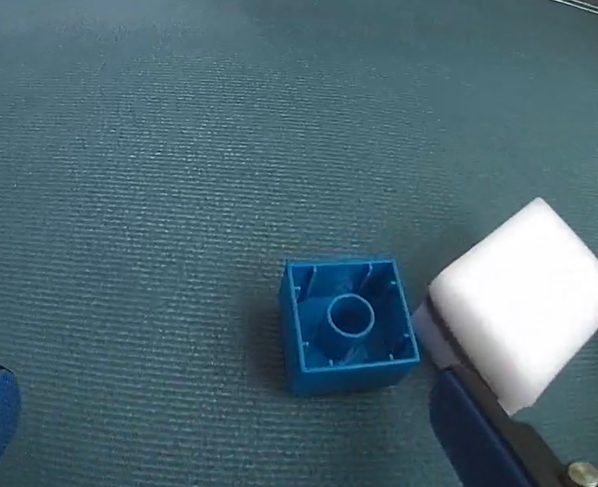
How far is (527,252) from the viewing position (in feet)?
0.450

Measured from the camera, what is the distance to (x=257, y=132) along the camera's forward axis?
0.640 feet

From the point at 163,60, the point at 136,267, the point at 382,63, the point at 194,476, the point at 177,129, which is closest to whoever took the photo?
the point at 194,476

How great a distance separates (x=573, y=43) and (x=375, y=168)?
0.250 metres

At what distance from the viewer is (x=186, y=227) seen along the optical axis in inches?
6.36

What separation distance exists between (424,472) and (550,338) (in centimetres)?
5.0

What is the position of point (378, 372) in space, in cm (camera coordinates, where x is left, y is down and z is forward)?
(-2.1, 3.2, 12.1)

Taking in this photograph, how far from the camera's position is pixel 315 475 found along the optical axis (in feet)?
0.392

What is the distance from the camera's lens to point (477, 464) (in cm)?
8.7

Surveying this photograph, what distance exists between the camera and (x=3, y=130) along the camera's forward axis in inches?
7.03

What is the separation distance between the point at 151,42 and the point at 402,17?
155 millimetres

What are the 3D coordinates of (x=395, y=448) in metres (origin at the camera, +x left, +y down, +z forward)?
(-0.028, 0.056, 0.127)

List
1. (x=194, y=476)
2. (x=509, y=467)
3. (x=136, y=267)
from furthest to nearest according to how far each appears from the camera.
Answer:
1. (x=136, y=267)
2. (x=194, y=476)
3. (x=509, y=467)

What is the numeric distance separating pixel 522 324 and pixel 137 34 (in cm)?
22.3

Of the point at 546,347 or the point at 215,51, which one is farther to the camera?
the point at 215,51

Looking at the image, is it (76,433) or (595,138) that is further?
(595,138)

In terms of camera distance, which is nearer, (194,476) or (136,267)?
(194,476)

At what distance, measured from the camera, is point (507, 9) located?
1.070 feet

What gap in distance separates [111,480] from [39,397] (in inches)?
1.24

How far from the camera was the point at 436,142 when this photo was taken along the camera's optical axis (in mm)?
208

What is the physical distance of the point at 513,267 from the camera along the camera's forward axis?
0.133m

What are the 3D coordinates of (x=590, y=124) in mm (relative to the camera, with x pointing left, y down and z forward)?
(-171, -65, 244)

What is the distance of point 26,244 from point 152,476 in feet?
0.291
